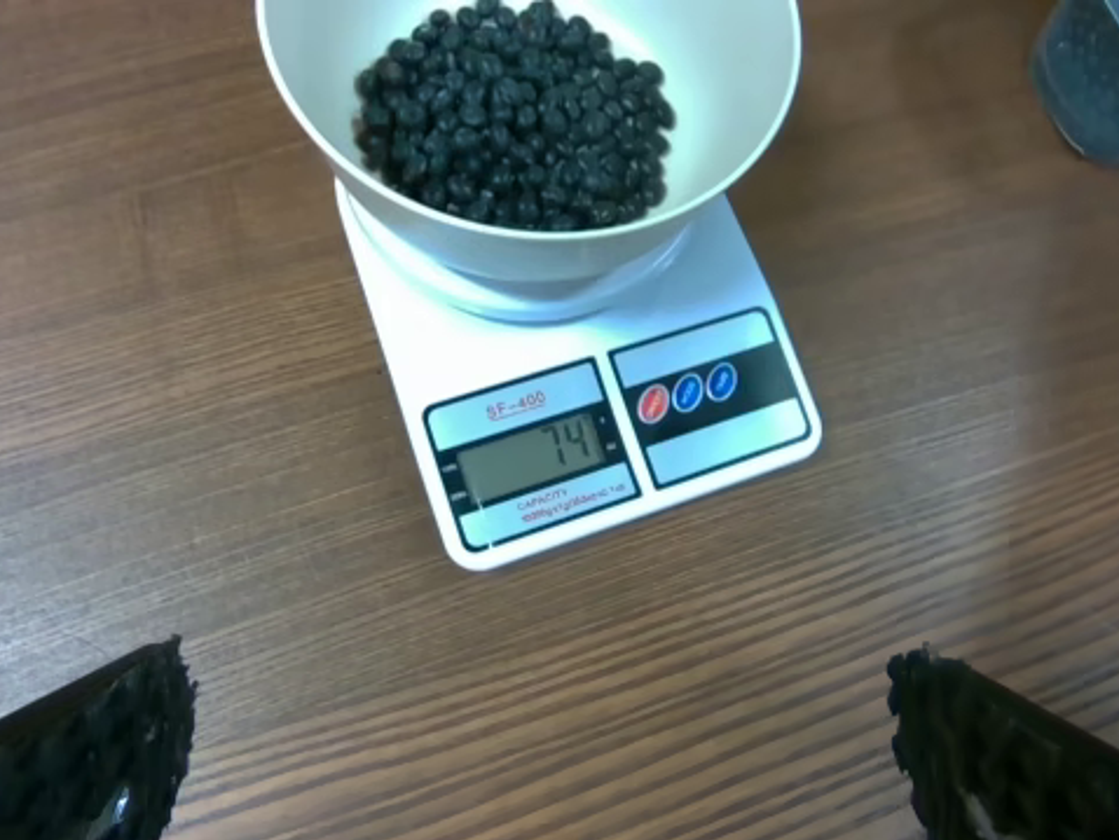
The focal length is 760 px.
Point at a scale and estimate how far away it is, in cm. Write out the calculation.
Pixel: (593, 417)
Opposite edges: (393, 382), (757, 266)
Apparent size = sqrt((757 - 393)**2 + (382 - 266)**2) = 382 px
Actual size ~ 15.0 cm
Depth = focal length * actual size / apparent size = 760 * 15.0 / 382 = 29.8 cm
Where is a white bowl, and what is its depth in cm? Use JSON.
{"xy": [724, 47], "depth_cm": 27.8}
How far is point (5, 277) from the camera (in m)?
0.296
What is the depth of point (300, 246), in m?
0.313
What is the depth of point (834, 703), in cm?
28.3
